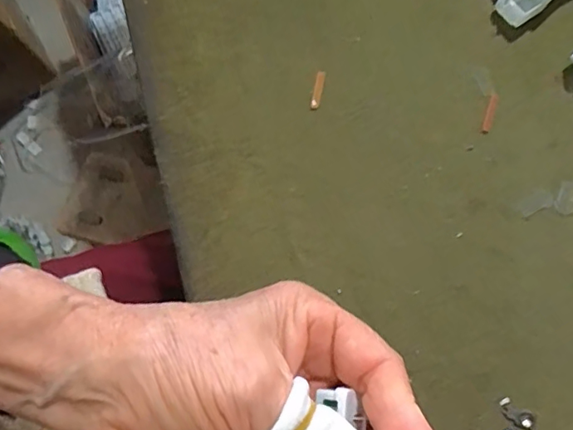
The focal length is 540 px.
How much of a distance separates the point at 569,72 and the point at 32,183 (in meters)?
1.014

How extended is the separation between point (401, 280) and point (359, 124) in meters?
0.082

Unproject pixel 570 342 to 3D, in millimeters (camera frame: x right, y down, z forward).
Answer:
(130, 59, 247)

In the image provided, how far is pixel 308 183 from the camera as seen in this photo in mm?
269

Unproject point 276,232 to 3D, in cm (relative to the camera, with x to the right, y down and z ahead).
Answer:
(-0.5, 0.8, 26.3)

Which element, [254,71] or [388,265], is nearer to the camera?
[388,265]

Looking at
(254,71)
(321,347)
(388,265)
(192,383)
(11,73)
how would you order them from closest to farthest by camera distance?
(192,383) → (321,347) → (388,265) → (254,71) → (11,73)

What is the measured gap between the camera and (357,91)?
279 mm

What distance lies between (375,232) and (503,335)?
0.075 meters

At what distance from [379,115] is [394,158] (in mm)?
25

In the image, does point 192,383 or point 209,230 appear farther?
point 209,230

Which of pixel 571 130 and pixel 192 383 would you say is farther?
pixel 571 130

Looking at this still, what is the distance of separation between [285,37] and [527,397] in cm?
21.3

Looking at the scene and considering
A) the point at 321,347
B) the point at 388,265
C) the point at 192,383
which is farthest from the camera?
the point at 388,265

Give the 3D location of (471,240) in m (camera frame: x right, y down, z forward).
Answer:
(0.089, 0.012, 0.258)

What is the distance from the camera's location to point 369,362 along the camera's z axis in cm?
18.8

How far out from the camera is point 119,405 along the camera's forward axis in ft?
0.572

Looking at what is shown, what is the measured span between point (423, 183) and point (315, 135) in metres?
0.059

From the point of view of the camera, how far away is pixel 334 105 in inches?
10.96

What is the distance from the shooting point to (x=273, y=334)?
0.619ft

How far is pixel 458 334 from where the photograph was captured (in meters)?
0.248

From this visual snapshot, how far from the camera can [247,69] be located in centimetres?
28.6

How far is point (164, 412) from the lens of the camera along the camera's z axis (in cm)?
16.5
